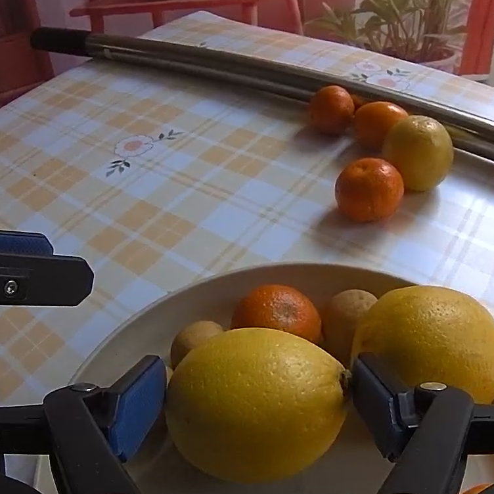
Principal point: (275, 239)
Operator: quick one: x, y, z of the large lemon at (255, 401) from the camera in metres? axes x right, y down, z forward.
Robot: -0.001, 0.039, 0.121
